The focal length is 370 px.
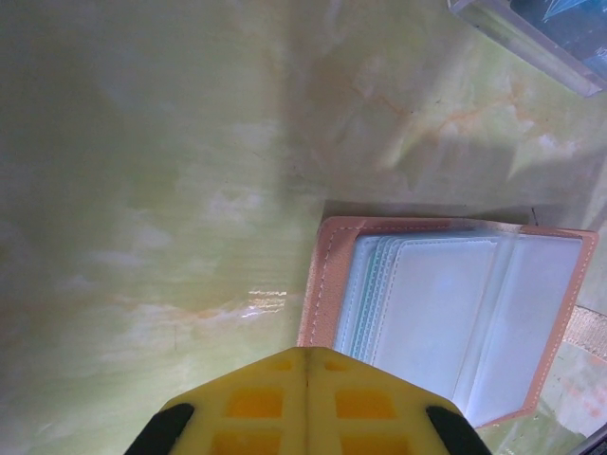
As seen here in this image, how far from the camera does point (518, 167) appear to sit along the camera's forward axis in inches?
6.13

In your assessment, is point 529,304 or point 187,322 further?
point 529,304

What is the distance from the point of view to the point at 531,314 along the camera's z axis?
170 millimetres

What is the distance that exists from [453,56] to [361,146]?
1.75 inches

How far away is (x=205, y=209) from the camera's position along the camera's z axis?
8.9cm

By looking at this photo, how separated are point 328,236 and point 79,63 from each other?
2.73 inches

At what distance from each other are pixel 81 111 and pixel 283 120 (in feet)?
0.143

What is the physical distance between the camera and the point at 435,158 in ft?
0.416

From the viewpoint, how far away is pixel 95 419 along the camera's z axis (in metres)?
0.089

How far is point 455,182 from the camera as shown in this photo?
136mm

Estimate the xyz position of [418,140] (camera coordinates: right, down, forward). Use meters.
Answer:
(0.037, -0.028, 0.120)

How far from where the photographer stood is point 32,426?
82 mm

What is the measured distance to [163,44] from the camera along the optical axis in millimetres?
74

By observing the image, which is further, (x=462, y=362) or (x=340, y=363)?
(x=462, y=362)

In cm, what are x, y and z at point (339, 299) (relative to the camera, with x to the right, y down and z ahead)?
(1.1, 2.2, 11.2)

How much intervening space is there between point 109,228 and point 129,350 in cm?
3.1

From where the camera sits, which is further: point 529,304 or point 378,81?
point 529,304

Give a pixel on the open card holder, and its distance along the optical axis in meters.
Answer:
(446, 322), 0.133 meters
